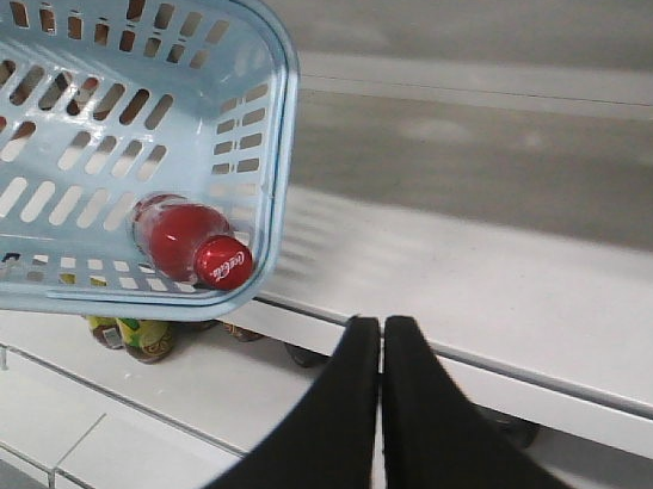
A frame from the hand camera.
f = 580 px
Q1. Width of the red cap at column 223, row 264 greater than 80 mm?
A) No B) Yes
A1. A) No

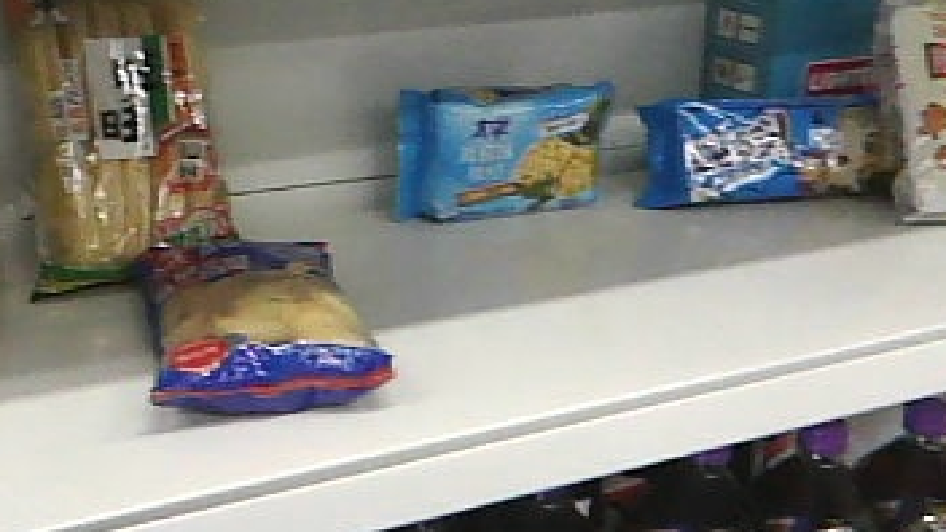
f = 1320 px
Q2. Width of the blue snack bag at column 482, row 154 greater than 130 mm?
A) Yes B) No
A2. B) No

